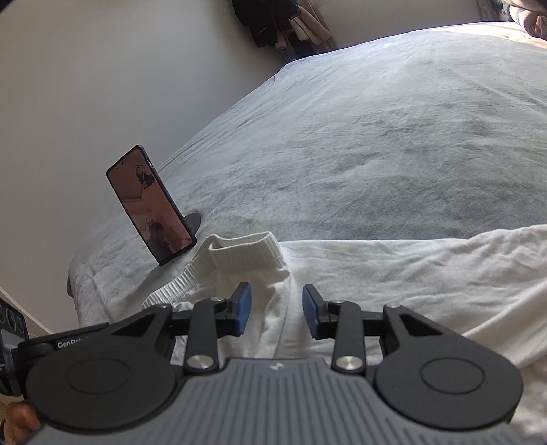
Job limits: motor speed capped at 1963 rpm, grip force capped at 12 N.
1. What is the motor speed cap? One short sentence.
The motor speed is capped at 1963 rpm.
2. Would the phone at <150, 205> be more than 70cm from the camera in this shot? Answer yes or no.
No.
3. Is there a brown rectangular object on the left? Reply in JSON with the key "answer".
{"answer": "yes"}
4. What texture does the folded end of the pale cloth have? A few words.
Fine ribbed lines
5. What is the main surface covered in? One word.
Fabric
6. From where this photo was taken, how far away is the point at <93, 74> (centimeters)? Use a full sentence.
The point at <93, 74> appears at a camera distance of 106.4cm.
